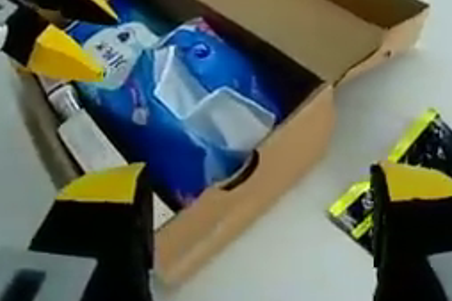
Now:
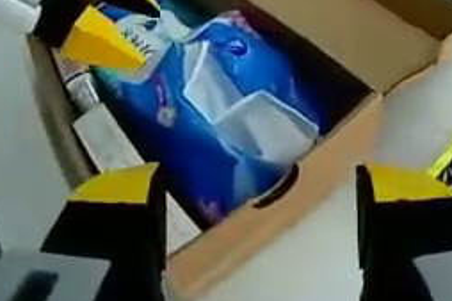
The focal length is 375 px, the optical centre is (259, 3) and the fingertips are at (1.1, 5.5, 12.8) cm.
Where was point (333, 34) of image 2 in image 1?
[289, 33]
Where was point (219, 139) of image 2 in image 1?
[188, 132]
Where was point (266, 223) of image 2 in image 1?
[236, 206]
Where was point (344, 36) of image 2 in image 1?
[299, 34]
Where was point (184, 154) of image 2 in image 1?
[158, 148]
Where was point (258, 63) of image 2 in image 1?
[221, 63]
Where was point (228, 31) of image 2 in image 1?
[193, 36]
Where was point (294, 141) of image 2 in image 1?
[254, 130]
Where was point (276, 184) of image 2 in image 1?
[240, 169]
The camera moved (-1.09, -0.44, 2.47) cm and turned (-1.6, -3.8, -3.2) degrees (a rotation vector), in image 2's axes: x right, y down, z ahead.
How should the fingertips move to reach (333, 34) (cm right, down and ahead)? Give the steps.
Match in image 1: (289, 33)
Lens distortion: too large to triangulate
Depth by eye ~ 25.5 cm
Right of the camera = (x - centre x) * depth / focal length = (333 - 259) * 25.5 / 375 = 5.0 cm
Down from the camera = (y - centre y) * depth / focal length = (34 - 3) * 25.5 / 375 = 2.1 cm
Offset = (right, down, depth) - fingertips = (5.0, 2.1, 25.5) - (1.1, 5.5, 12.8) = (3.9, -3.4, 12.7) cm
Would the fingertips close on that exact spot? no
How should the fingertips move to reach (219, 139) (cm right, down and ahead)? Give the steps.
Match in image 1: (188, 132)
Lens distortion: small
With the camera's turn undone = (188, 132) rotated by (1.6, 3.8, 3.2) degrees = (207, 116)
Shift in y = 116 - 139 = -23 px
Pixels from centre = 116 - 3 = 113 px
Depth = (focal length * move down - pixels from centre * move ahead) / shift = (375 * (-0.44) - 113 * 2.47) / (-23) = (-165 - 279.11) / (-23) = -444.11 / (-23) = 19.3 cm
Right of the camera ~ -2.2 cm
Down from the camera ~ 7.3 cm
Offset = (right, down, depth) - fingertips = (-2.2, 7.3, 19.3) - (1.1, 5.5, 12.8) = (-3.3, 1.8, 6.5) cm
Would the fingertips close on that exact spot? no
